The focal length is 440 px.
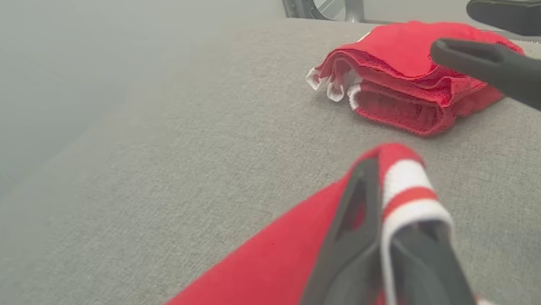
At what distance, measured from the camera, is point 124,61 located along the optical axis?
802 millimetres

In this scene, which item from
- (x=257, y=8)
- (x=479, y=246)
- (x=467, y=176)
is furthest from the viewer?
(x=257, y=8)

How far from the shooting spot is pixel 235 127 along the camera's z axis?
0.396 meters

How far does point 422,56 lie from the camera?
0.311 m

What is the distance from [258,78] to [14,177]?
42.7 cm

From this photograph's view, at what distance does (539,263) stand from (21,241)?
355 millimetres

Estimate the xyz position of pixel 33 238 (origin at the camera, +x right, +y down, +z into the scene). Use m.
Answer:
(-0.161, 0.060, 0.362)

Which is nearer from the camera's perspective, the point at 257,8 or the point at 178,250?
the point at 178,250

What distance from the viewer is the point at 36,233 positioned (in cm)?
36.6

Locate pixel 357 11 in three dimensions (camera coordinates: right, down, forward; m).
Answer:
(0.212, -0.351, 1.070)

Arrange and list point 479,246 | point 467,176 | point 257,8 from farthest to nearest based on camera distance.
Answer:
1. point 257,8
2. point 467,176
3. point 479,246

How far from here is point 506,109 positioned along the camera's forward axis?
33.4cm

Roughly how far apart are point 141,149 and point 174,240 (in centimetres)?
12.2

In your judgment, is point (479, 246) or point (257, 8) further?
point (257, 8)

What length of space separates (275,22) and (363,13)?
1.924 feet

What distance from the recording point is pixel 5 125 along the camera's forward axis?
26.89 inches

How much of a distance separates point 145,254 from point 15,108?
1.544 feet

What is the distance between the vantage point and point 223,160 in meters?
0.364

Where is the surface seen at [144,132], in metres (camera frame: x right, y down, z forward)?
(-0.106, -0.018, 0.432)

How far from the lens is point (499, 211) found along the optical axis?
0.267 m

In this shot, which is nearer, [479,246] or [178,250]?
[479,246]

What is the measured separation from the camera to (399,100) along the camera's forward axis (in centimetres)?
33.6

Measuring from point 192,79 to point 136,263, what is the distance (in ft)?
0.772
